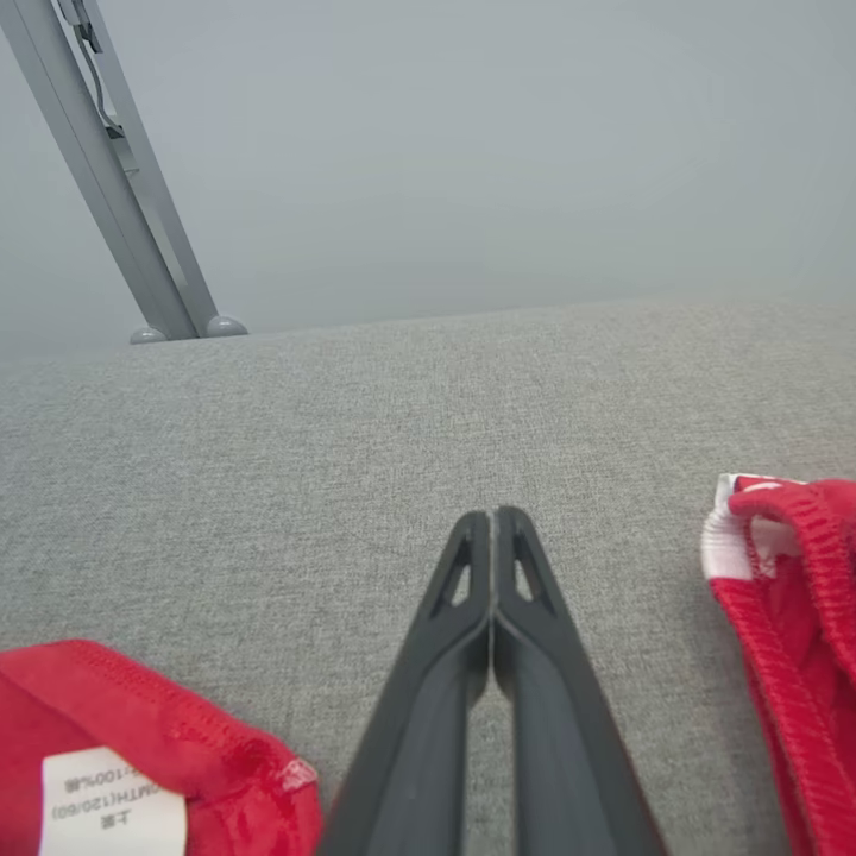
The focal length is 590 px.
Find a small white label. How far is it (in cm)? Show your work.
Pixel: (112, 816)
Edges: (43, 801), (183, 801)
Size in the image = 183 - 43 = 140 px
Physical size ≈ 2.6 cm
Distance from the camera = focal length * physical size / size in the image = 590 * 2.6 / 140 = 11.0 cm
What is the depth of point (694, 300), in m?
0.313
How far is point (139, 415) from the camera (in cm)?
24.5
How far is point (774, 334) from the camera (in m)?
0.273
